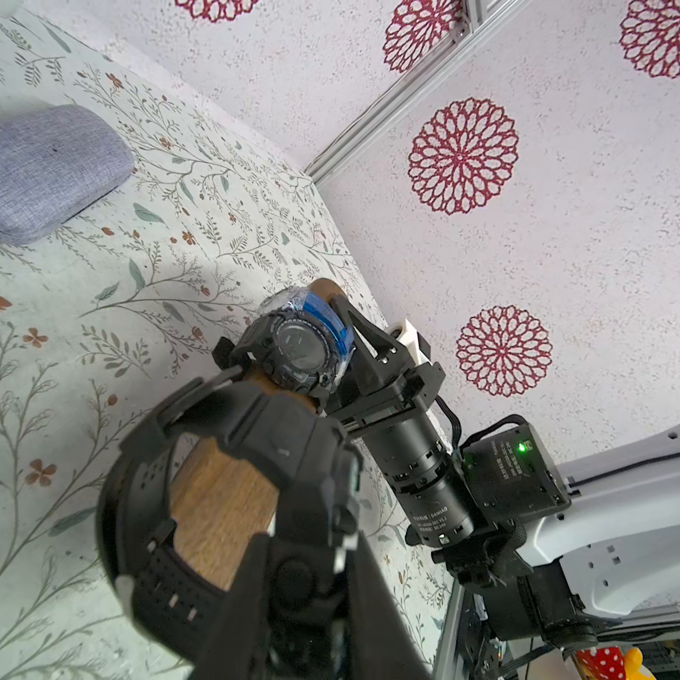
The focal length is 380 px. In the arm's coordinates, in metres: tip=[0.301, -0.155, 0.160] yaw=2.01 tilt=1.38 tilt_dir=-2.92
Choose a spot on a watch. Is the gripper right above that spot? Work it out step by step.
Watch: pixel (298, 341)
Going straight down, the gripper lands at: (55, 644)
Gap right in the picture: about 0.037 m
Gap up in the picture: about 0.132 m
Picture right, in the arm's axes = (cos(yaw), sin(yaw)) = (cos(2.01), sin(2.01)) = (-0.425, 0.905)
Picture up, in the arm's axes = (-sin(yaw), cos(yaw)) = (-0.905, -0.425)
Move = gap right * picture right + gap up * picture up = 0.037 * (-0.425, 0.905) + 0.132 * (-0.905, -0.425) = (-0.135, -0.023) m
Goal = tip + move = (0.301, -0.155) + (-0.135, -0.023) = (0.166, -0.178) m
Distance to move = sqrt((-0.135)^2 + (-0.023)^2) = 0.137 m
Lined up (within 0.02 m)? 0.137 >= 0.02, so no
